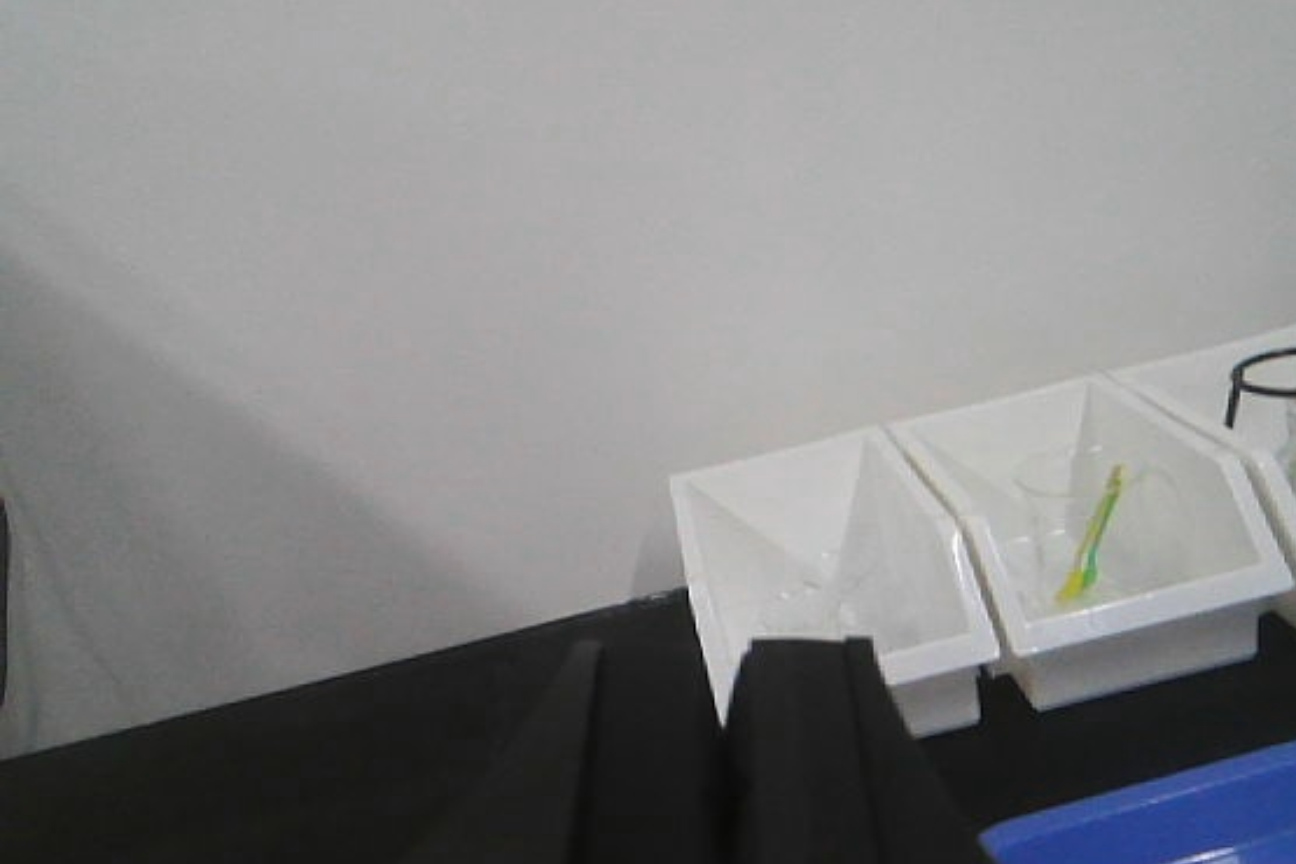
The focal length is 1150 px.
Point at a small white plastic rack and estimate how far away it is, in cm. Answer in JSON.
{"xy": [823, 538], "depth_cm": 81.7}
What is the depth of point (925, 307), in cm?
83.9
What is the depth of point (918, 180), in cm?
80.9
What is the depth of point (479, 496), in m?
0.854
